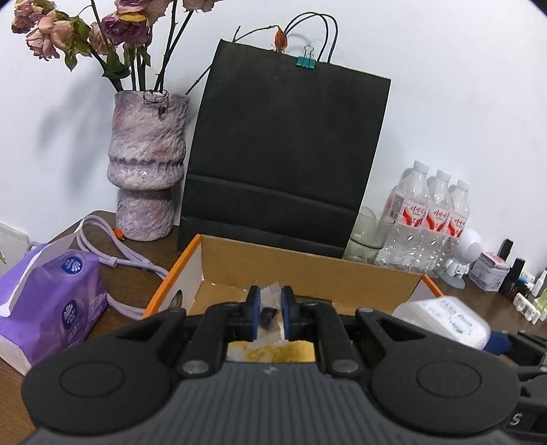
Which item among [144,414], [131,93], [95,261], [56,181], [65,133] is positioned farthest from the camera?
[56,181]

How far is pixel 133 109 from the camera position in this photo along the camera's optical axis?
292 mm

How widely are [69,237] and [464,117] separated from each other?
68.7cm

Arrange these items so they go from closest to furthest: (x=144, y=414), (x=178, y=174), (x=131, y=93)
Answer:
(x=144, y=414), (x=131, y=93), (x=178, y=174)

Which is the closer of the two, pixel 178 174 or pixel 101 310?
pixel 101 310

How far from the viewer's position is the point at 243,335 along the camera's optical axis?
95 millimetres

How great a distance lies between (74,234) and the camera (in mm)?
185

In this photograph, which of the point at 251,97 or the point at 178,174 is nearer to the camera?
the point at 251,97

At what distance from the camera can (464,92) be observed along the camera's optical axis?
0.374m

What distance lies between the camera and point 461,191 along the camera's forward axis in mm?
429

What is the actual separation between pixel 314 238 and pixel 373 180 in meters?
0.193

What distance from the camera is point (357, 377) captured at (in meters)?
0.055

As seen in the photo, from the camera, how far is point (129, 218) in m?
0.373

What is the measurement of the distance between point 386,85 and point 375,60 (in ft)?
0.482

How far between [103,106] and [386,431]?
1.966 feet

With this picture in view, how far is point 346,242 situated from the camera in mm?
379

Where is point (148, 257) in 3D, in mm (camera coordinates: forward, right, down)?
(359, -188, 43)

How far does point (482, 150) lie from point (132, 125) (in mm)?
702

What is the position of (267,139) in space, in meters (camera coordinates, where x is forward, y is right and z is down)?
(0.333, -0.006, -0.123)

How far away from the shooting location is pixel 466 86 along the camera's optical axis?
1.205ft

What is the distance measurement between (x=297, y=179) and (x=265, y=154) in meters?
0.057

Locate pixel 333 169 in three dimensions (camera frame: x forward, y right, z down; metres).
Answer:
(0.342, 0.086, -0.084)

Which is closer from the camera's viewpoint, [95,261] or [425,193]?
[95,261]
